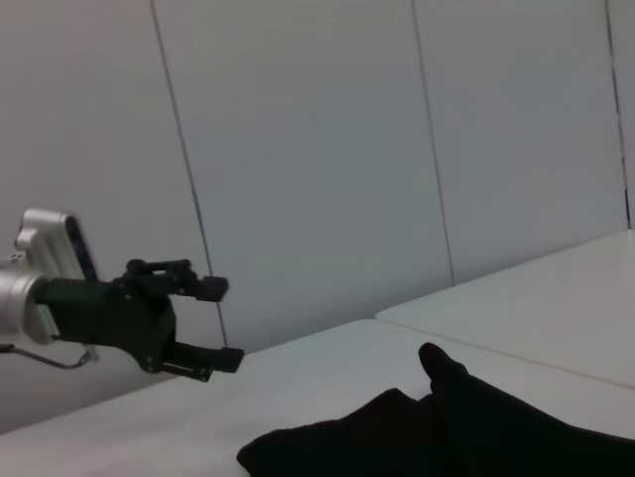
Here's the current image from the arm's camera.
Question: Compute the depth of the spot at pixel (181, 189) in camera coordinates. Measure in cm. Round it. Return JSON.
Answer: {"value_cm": 82}

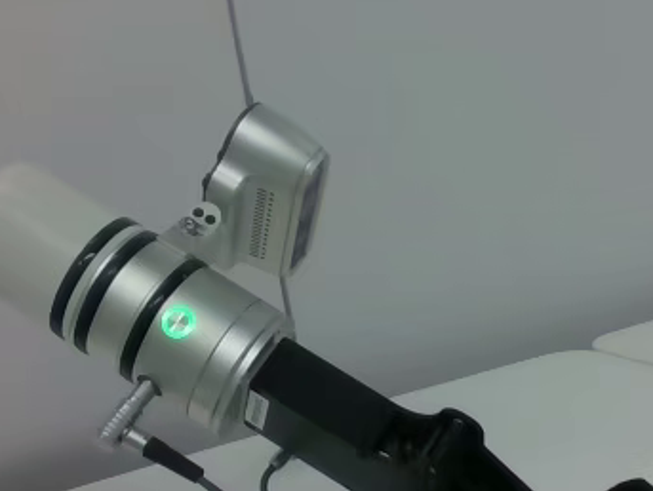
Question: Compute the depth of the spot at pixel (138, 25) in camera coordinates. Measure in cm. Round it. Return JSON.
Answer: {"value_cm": 80}

